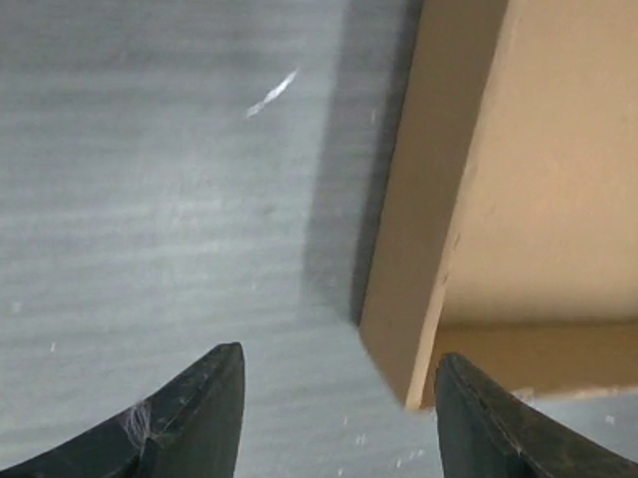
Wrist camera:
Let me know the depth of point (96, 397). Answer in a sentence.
The depth is 27.2 cm.
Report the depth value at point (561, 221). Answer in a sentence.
Point (561, 221) sits about 30.2 cm away.
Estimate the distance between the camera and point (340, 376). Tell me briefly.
Around 30.6 cm.
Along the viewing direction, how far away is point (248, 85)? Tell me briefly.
Approximately 23.7 cm.
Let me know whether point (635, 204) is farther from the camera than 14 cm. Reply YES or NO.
YES
